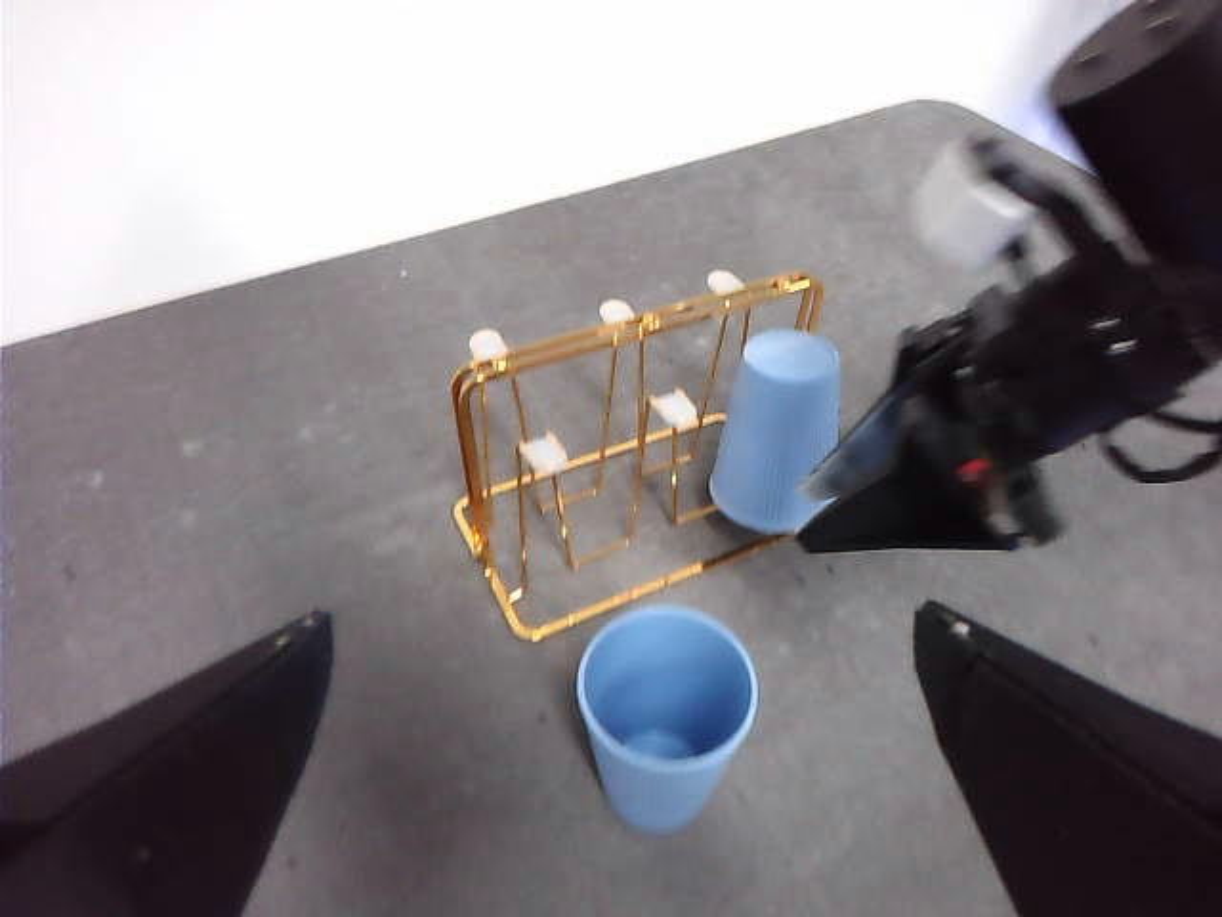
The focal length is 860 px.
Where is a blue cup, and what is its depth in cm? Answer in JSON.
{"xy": [669, 688], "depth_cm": 46.2}
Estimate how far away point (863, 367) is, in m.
0.72
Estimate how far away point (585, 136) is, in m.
0.88
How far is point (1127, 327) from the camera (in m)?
0.30
